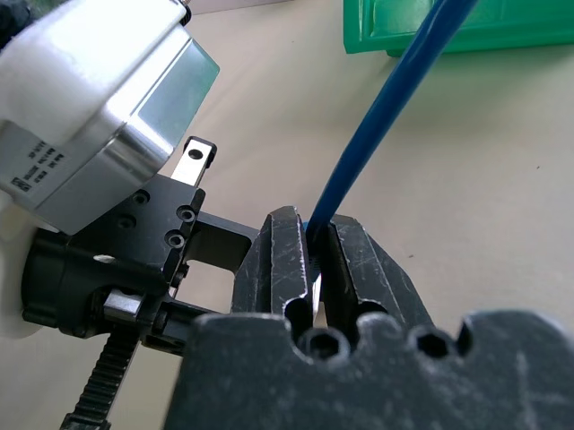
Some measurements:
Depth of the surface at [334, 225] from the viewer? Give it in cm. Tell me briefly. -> Seen from the camera, the surface at [334, 225] lies at a depth of 8.4cm.
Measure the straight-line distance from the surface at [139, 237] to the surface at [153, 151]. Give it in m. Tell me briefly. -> distance from the surface at [139, 237] to the surface at [153, 151] is roughly 0.037m
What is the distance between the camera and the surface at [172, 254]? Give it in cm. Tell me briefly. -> From where the picture was taken, the surface at [172, 254] is about 9.7cm away.
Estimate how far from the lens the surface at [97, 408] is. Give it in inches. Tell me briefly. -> Relative to the camera, the surface at [97, 408] sits at a depth of 3.8in.
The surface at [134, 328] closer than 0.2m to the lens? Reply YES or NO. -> YES
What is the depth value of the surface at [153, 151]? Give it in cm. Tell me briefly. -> Along the camera's viewing axis, the surface at [153, 151] is 6.8cm out.
